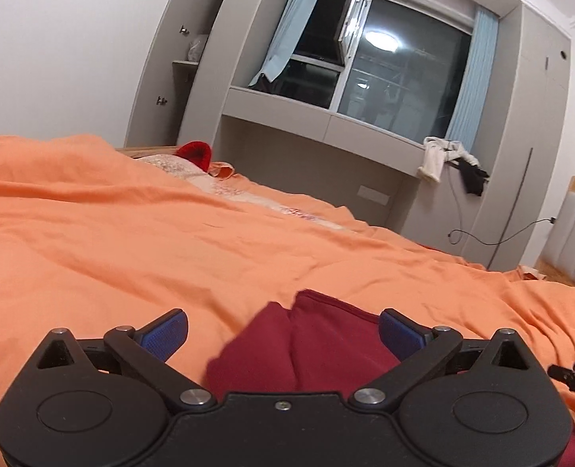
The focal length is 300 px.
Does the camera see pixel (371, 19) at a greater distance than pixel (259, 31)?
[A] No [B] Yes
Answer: [B]
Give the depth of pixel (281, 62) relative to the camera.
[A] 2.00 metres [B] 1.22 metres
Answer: [A]
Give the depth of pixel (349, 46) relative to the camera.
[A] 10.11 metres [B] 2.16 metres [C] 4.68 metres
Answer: [B]
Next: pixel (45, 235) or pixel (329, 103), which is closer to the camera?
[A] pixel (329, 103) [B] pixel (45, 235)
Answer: [B]
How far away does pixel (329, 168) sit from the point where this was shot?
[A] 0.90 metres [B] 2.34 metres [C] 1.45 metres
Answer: [B]
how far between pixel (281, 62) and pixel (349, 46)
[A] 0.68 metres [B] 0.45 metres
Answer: [A]
